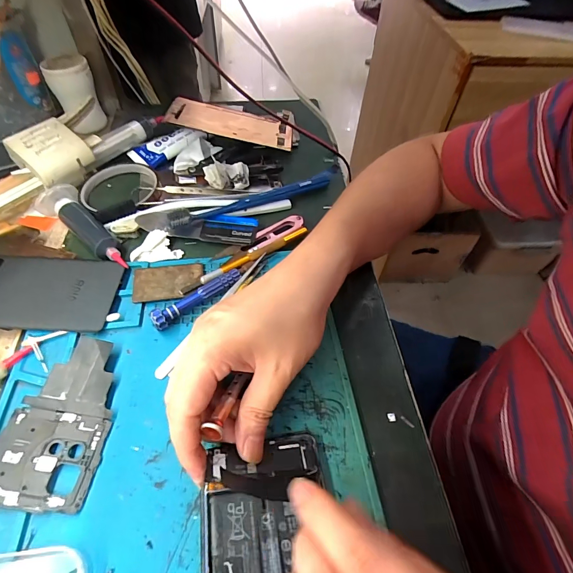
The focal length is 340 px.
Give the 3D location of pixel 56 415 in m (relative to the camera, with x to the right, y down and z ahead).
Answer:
(-0.156, 0.086, 0.230)

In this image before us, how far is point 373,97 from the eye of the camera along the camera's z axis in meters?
1.004

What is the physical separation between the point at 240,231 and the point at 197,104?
21.9 centimetres

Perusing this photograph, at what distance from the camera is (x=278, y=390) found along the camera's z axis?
210 millimetres

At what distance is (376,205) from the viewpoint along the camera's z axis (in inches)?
11.09

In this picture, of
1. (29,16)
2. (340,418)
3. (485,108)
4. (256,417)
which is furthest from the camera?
(485,108)

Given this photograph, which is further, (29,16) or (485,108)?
(485,108)

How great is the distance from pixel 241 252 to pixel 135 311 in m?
0.107

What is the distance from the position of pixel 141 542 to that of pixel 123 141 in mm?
388

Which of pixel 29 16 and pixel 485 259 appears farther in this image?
pixel 485 259

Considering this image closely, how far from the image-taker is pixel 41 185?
34.2 cm

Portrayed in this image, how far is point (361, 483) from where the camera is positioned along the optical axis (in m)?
0.221

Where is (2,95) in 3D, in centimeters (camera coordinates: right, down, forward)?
(-33.7, -22.7, 37.9)

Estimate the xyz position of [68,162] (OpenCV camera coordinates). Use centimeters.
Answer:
(-23.0, -13.1, 34.3)

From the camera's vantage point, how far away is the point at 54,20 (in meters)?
0.396

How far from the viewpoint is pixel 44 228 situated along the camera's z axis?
0.348 metres

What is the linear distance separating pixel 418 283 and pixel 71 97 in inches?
46.19

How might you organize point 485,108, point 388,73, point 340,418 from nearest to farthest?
point 340,418, point 485,108, point 388,73

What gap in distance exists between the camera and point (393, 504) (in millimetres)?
220

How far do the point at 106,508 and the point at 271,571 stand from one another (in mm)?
103

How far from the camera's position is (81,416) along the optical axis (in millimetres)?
232

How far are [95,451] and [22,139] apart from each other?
0.319 meters

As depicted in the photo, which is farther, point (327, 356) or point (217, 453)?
point (327, 356)
